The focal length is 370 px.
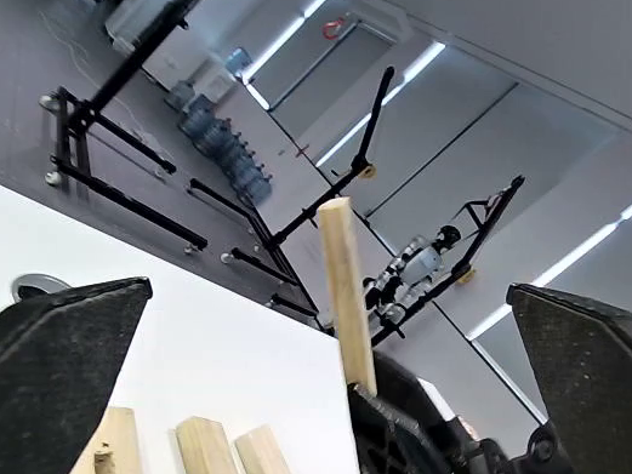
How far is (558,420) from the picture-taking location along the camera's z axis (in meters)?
0.070

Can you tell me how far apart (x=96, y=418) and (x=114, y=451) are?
198 millimetres

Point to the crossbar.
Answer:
[348,296]

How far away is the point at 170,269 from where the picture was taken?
1.617ft

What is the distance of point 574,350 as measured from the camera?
0.067 meters

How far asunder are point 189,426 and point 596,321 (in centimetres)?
31.8

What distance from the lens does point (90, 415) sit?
0.074 m

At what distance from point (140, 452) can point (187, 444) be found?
0.115ft

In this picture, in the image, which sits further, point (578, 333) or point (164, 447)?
point (164, 447)

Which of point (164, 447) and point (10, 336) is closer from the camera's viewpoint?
point (10, 336)

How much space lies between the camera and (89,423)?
0.241ft

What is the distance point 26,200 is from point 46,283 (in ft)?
0.358

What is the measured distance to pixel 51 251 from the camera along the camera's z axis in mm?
356

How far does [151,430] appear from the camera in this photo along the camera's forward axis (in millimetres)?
290

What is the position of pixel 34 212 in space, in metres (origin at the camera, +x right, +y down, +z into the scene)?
(-0.272, -0.023, 0.378)

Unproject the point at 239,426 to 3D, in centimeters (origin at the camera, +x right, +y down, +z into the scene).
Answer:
(-7.8, 19.5, 37.4)

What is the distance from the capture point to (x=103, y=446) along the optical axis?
0.229m
